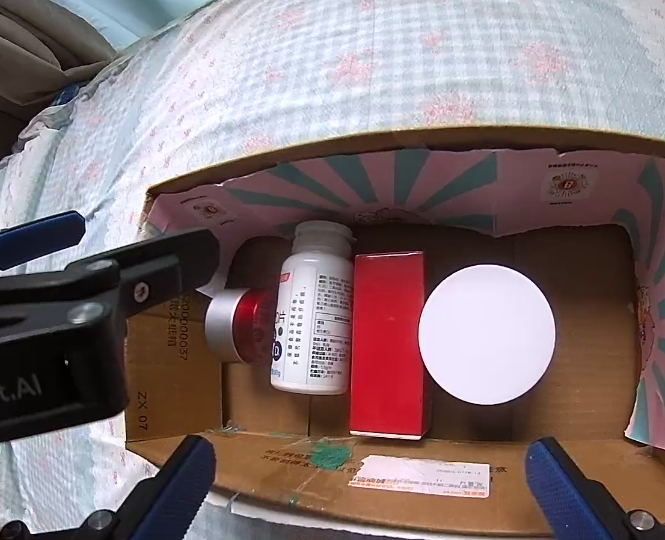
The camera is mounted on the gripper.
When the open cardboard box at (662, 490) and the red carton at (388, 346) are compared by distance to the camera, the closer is the open cardboard box.
